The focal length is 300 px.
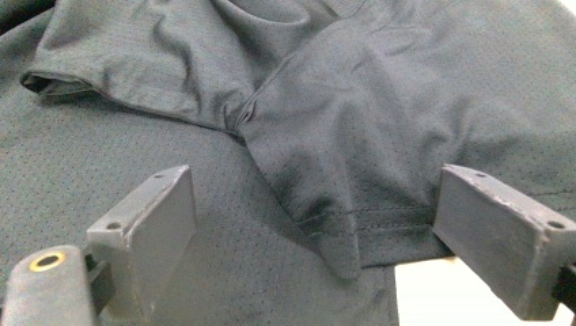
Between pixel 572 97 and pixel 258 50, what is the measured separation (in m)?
0.133

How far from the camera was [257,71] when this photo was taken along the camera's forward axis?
0.119 m

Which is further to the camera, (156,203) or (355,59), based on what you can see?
(355,59)

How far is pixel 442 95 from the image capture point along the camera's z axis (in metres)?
0.122

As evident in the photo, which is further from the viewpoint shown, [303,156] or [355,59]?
[355,59]

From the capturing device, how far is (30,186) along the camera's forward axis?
0.089 meters

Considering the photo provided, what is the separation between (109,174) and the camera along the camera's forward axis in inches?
3.62

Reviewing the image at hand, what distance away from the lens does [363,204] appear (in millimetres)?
86

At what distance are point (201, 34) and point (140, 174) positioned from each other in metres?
0.071

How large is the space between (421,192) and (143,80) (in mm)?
101

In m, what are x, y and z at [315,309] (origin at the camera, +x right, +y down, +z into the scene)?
(0.008, 0.043, 0.087)

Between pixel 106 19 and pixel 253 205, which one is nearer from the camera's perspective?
pixel 253 205

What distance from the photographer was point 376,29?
143mm

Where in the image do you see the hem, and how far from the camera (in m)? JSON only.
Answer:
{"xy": [379, 224], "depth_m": 0.085}

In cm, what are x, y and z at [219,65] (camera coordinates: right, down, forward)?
(-2.7, -3.9, 11.9)

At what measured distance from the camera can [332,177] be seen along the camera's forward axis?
87 millimetres

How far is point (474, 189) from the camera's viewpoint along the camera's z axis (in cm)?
7.1

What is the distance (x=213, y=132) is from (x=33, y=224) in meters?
0.058
